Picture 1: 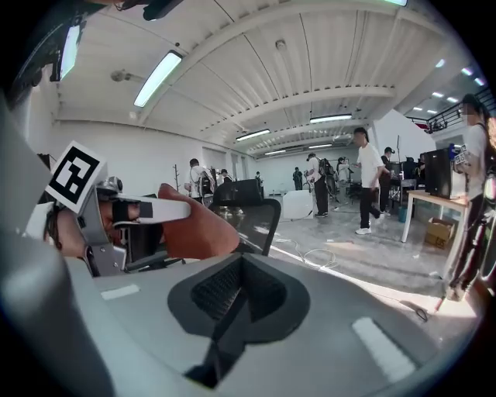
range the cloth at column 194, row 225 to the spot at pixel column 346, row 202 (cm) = 502
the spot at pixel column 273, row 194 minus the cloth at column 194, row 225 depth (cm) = 539
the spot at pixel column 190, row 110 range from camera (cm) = 235
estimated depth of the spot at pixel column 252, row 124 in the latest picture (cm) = 356
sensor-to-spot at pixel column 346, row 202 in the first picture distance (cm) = 347
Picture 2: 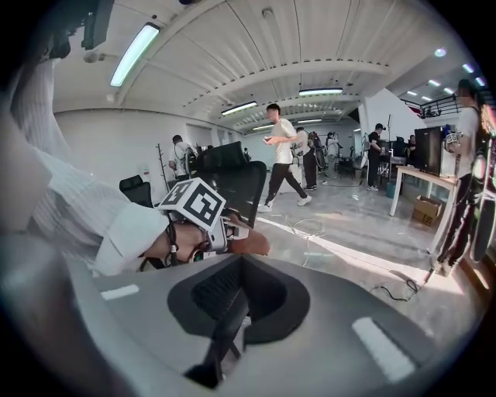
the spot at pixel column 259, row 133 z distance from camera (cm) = 513
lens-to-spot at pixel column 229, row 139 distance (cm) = 562
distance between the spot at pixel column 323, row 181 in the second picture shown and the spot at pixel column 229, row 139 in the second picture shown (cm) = 468
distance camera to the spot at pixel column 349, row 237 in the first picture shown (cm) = 152
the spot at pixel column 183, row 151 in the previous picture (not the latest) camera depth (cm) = 333
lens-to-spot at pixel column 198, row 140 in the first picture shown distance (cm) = 384
